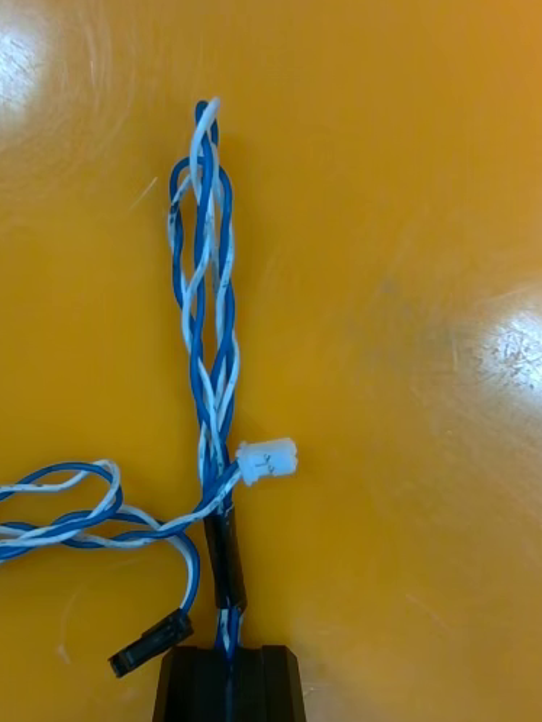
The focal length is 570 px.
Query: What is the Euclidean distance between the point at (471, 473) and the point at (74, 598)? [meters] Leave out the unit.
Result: 0.073
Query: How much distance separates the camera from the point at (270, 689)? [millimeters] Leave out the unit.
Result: 88
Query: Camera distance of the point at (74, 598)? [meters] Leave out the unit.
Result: 0.096
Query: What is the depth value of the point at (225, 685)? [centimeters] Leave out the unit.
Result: 8.8
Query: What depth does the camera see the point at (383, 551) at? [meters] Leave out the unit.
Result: 0.101
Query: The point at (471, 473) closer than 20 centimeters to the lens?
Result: yes
